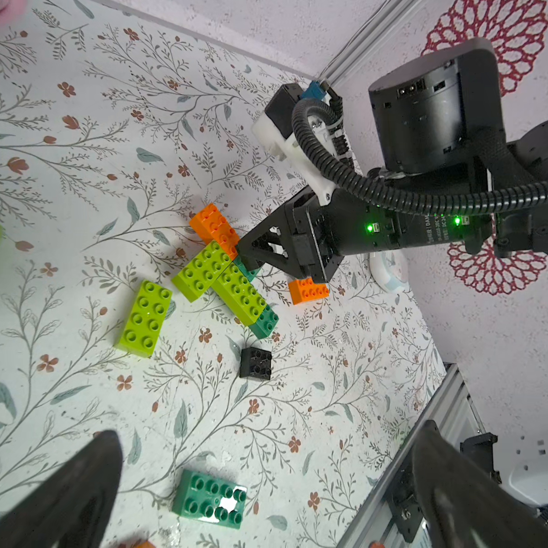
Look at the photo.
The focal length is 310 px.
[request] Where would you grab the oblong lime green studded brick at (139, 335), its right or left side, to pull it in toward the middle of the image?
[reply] right
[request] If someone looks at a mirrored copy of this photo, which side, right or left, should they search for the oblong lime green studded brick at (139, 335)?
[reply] right
